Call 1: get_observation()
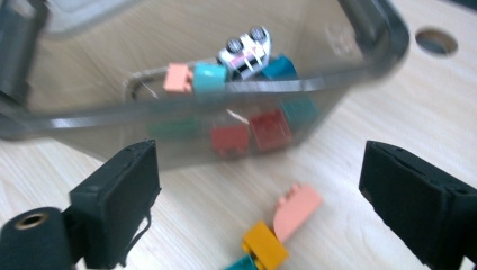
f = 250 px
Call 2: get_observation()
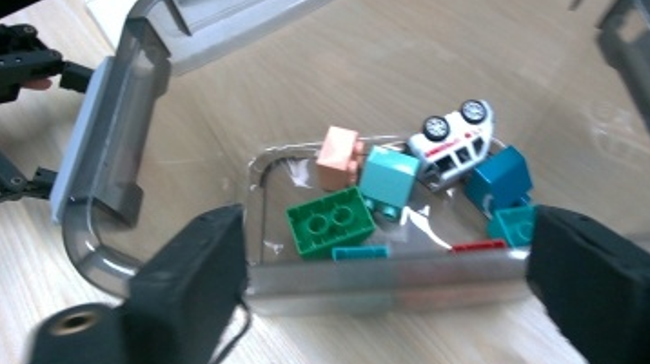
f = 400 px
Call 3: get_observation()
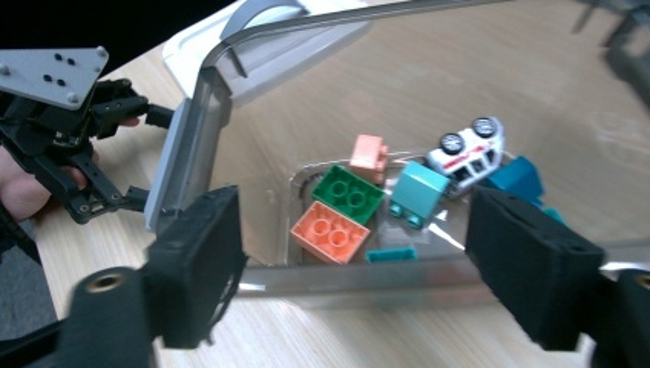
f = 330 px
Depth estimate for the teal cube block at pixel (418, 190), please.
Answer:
Around 237 mm.
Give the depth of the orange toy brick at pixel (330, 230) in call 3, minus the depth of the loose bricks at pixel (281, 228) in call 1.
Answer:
57 mm.
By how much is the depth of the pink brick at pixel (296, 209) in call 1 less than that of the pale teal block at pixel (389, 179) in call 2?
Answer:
59 mm.
